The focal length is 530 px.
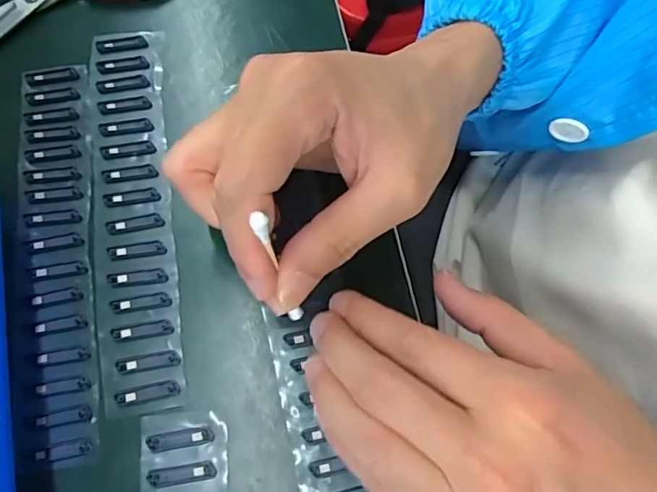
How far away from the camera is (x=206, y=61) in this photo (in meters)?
0.290

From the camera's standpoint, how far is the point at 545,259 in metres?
0.294

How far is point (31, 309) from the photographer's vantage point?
0.244 meters

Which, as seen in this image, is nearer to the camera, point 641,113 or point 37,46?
point 641,113

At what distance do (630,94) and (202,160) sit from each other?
0.197 metres

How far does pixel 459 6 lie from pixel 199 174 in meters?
0.148

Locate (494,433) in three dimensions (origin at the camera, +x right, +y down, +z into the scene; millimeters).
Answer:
(53, 59, 170)

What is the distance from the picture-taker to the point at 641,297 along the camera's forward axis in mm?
226

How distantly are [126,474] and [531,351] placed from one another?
17.3 cm

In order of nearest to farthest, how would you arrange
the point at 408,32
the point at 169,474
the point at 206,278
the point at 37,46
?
the point at 169,474 → the point at 206,278 → the point at 37,46 → the point at 408,32

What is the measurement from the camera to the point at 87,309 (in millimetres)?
245

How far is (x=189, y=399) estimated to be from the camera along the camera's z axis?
232 mm

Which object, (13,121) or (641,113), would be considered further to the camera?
(13,121)

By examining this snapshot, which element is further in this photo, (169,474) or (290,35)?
(290,35)

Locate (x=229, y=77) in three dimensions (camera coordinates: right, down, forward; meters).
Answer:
(-0.053, -0.091, 0.287)

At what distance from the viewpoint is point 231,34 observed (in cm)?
29.7

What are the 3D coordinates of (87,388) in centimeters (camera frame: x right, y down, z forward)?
(-10.5, 6.2, 23.3)

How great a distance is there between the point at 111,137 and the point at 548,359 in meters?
0.230

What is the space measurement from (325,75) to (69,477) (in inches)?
7.55

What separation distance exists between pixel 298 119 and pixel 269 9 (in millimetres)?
156

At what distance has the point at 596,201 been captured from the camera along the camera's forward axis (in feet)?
0.945

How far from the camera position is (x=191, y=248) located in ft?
0.838

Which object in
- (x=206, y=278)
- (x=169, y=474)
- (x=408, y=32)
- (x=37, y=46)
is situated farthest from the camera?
(x=408, y=32)
